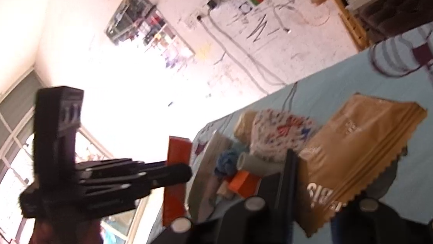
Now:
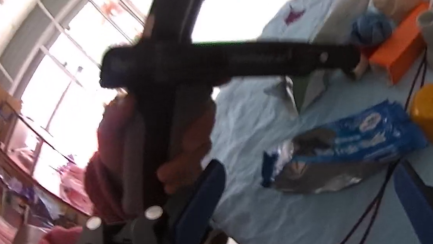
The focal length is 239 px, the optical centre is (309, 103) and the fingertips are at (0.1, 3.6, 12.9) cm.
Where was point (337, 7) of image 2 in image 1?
[208, 148]
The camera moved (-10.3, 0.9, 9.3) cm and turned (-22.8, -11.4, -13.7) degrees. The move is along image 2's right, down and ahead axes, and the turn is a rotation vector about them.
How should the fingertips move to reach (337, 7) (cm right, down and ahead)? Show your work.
In image 1: (208, 148)
Lens distortion: too large to triangulate
Depth ≈ 21.9 cm
Right of the camera ≈ 2.8 cm
Down from the camera ≈ -9.3 cm
From the fingertips = (right, down, depth) − fingertips = (2.8, -9.3, 21.9) − (0.1, 3.6, 12.9) = (2.7, -12.9, 9.0) cm
If I closed now, would that point be between the fingertips? no
